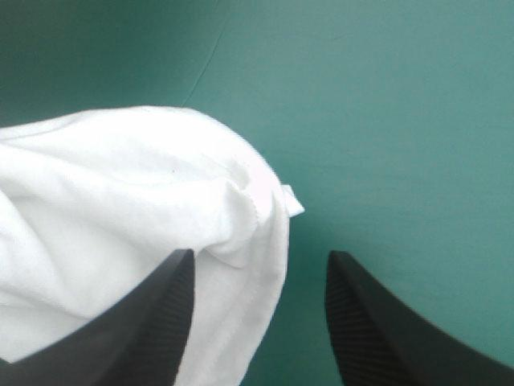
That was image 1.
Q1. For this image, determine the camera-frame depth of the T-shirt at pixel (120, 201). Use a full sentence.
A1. The distance between the lens and the T-shirt at pixel (120, 201) is 13.9 cm.

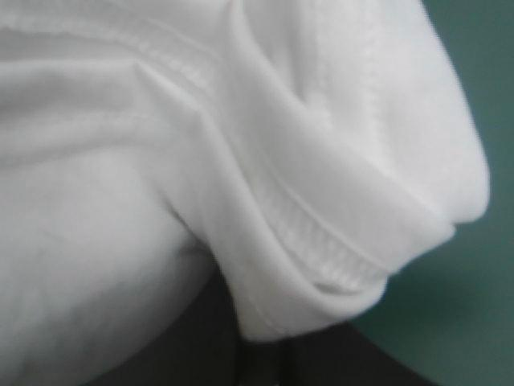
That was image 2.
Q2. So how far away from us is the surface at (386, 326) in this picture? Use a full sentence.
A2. The depth at the surface at (386, 326) is 12.9 cm.

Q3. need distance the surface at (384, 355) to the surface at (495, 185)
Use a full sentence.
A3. The vector from the surface at (384, 355) to the surface at (495, 185) has a length of 8.1 cm.

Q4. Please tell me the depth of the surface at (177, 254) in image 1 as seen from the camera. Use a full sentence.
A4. The photo places the surface at (177, 254) in image 1 at a depth of 11.4 cm.

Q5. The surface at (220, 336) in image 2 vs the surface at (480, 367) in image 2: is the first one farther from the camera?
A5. No.

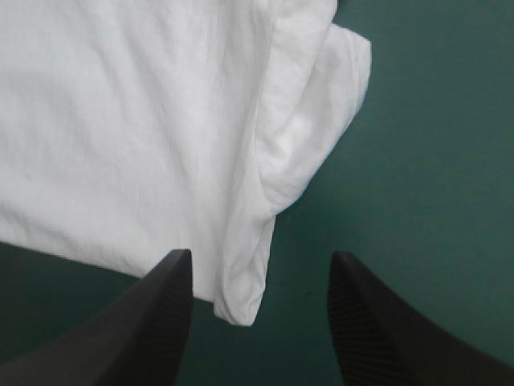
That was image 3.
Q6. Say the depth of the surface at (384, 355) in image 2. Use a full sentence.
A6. Along the camera's viewing axis, the surface at (384, 355) in image 2 is 6.9 cm out.

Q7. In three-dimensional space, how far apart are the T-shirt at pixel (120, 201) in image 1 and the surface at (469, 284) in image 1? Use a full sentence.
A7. The actual distance between the T-shirt at pixel (120, 201) in image 1 and the surface at (469, 284) in image 1 is close to 14.8 cm.

